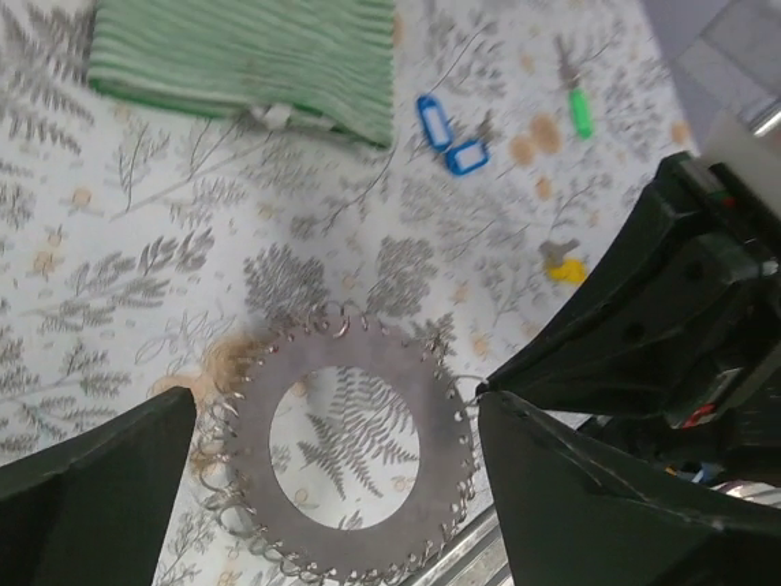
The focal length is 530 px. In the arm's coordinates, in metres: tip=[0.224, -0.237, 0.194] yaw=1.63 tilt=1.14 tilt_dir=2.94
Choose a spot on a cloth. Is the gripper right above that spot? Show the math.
Cloth: pixel (209, 58)
Spot straight below the gripper: (186, 419)
Gap right in the picture ≈ -0.003 m
Gap up in the picture ≈ 0.218 m
Picture right, in the arm's axes = (cos(yaw), sin(yaw)) = (cos(1.63), sin(1.63)) = (-0.059, 0.998)
Picture up, in the arm's axes = (-sin(yaw), cos(yaw)) = (-0.998, -0.059)
Move = gap right * picture right + gap up * picture up = -0.003 * (-0.059, 0.998) + 0.218 * (-0.998, -0.059) = (-0.217, -0.016) m
Goal = tip + move = (0.224, -0.237) + (-0.217, -0.016) = (0.007, -0.253) m
Distance to move = sqrt((-0.217)^2 + (-0.016)^2) = 0.218 m
Lined up (within 0.02 m)? 0.218 >= 0.02, so no
